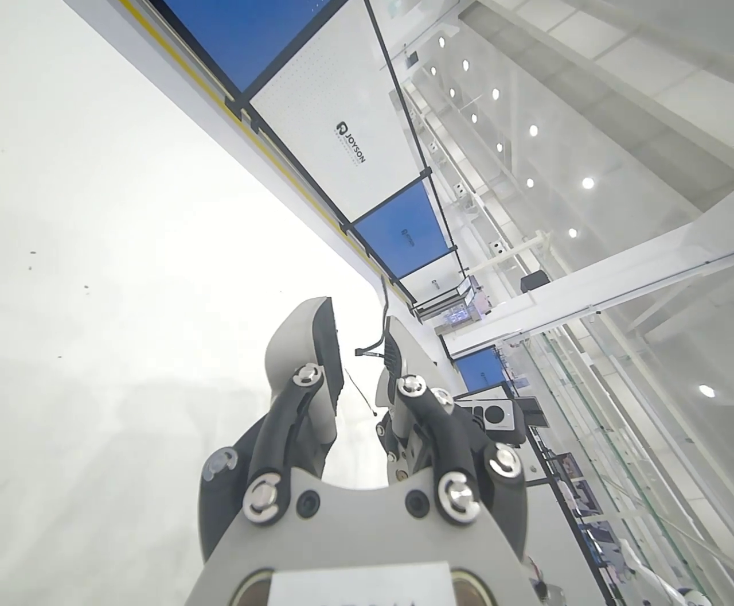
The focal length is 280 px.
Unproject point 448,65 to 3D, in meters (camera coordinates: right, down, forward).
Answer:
(1.558, -4.313, 4.420)

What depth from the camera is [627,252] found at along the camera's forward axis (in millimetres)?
2482

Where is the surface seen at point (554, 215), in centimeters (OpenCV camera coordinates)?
(281.6, -143.2, 372.9)

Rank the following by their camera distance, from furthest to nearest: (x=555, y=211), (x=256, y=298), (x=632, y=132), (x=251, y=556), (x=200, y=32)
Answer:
(x=555, y=211)
(x=632, y=132)
(x=200, y=32)
(x=256, y=298)
(x=251, y=556)

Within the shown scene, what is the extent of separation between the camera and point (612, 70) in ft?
7.40

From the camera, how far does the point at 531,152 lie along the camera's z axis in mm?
3716

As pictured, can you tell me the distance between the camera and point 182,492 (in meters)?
0.17

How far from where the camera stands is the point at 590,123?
9.054 ft

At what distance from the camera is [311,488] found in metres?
0.06

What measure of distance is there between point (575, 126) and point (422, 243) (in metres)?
2.25

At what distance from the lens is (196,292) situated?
0.25m

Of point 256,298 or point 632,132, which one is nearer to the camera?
point 256,298

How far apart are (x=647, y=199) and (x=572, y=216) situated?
99.2 centimetres

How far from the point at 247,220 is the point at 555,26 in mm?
4465

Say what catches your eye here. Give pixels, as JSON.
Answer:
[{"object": "zip tie", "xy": [373, 350]}]

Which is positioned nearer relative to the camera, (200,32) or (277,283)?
(277,283)

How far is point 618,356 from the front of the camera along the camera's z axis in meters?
3.54

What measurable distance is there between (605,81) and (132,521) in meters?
4.12
